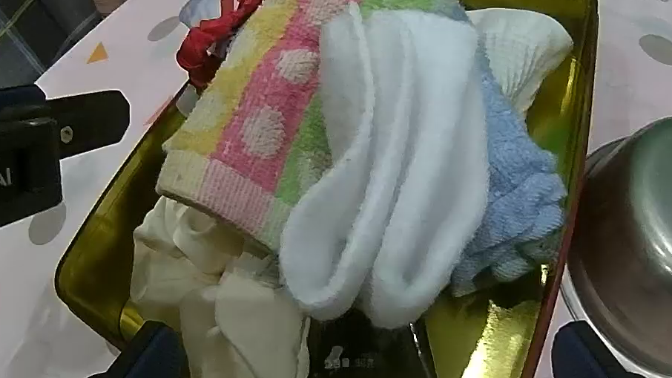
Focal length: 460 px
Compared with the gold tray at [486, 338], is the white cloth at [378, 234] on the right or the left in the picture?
left
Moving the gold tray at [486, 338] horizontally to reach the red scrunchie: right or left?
left
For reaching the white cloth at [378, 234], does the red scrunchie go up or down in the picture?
down
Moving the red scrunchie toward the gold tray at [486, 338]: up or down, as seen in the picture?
down
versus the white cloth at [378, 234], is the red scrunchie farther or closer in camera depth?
farther
